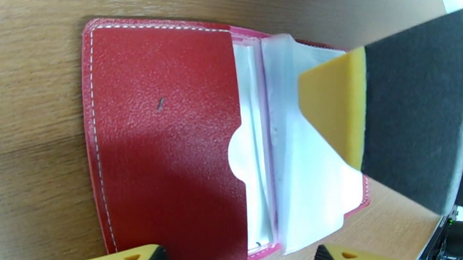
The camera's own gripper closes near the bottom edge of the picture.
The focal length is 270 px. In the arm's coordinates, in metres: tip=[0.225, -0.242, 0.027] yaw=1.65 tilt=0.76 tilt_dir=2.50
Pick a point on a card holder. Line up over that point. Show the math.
Card holder: at (160, 156)
Where the gripper would land: (231, 241)
Gap right in the picture ~ -0.028 m
Gap up in the picture ~ 0.035 m
Picture right, in the arm's axes = (cos(yaw), sin(yaw)) = (cos(1.65), sin(1.65)) = (-0.079, 0.997)
Picture up, in the arm's axes = (-sin(yaw), cos(yaw)) = (-0.997, -0.079)
Move = gap right * picture right + gap up * picture up = -0.028 * (-0.079, 0.997) + 0.035 * (-0.997, -0.079) = (-0.033, -0.031) m
Target = tip + move = (0.225, -0.242) + (-0.033, -0.031) = (0.192, -0.273) m
Distance to move = sqrt((-0.033)**2 + (-0.031)**2) = 0.045 m
Lined up already (within 0.02 m)? 0.045 >= 0.02, so no
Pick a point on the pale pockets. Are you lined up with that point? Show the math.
Pale pockets: at (301, 188)
Where the gripper would land: (231, 241)
Gap right in the picture ~ 0.035 m
Gap up in the picture ~ 0.019 m
Picture right, in the arm's axes = (cos(yaw), sin(yaw)) = (cos(1.65), sin(1.65)) = (-0.079, 0.997)
Picture up, in the arm's axes = (-sin(yaw), cos(yaw)) = (-0.997, -0.079)
Move = gap right * picture right + gap up * picture up = 0.035 * (-0.079, 0.997) + 0.019 * (-0.997, -0.079) = (-0.022, 0.033) m
Target = tip + move = (0.225, -0.242) + (-0.022, 0.033) = (0.203, -0.209) m
Distance to move = sqrt((-0.022)**2 + 0.033**2) = 0.040 m
Lined up (within 0.02 m)? 0.040 >= 0.02, so no
